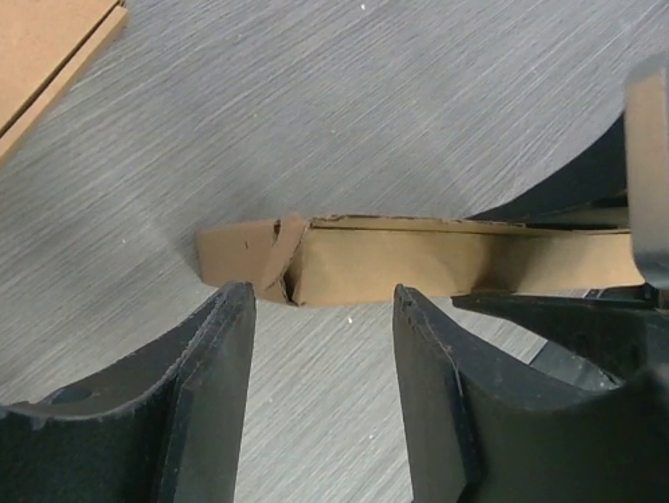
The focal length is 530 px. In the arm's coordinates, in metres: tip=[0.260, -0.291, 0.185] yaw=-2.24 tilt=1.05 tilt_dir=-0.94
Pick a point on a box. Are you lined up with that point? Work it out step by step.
Box: pixel (6, 16)
Spot straight below the gripper: (277, 294)
Gap right in the picture ≈ -0.099 m
Gap up in the picture ≈ 0.125 m
Picture right, in the arm's axes = (cos(yaw), sin(yaw)) = (cos(-2.24), sin(-2.24)) = (-0.620, -0.784)
Picture up, in the arm's axes = (-sin(yaw), cos(yaw)) = (0.784, -0.620)
Move = gap right * picture right + gap up * picture up = -0.099 * (-0.620, -0.784) + 0.125 * (0.784, -0.620) = (0.159, 0.000) m
New position = tip + move = (0.260, -0.291) + (0.159, 0.000) = (0.419, -0.291) m
Length of the move = sqrt(0.159^2 + 0.000^2) = 0.159 m
Lined up (within 0.02 m)? 0.159 >= 0.02, so no
